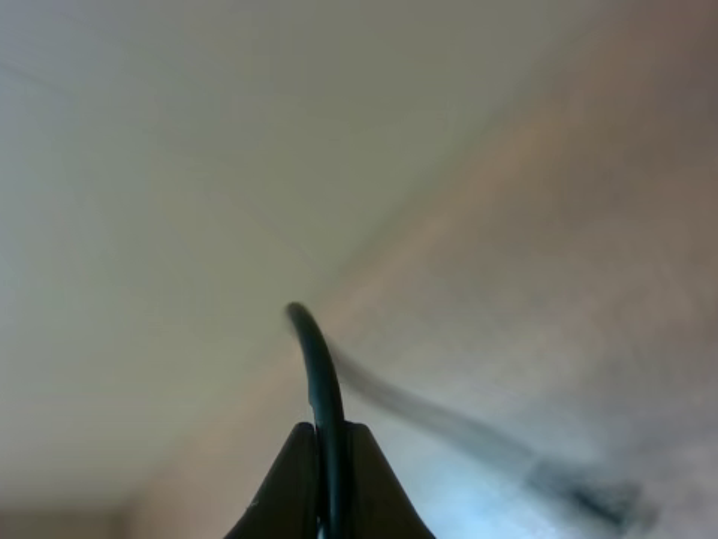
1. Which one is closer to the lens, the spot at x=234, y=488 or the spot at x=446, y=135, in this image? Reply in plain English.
The nearer one is the spot at x=446, y=135.
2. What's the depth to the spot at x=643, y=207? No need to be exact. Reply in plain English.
I'd estimate 26 cm.
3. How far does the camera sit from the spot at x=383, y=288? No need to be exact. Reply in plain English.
42 cm from the camera.
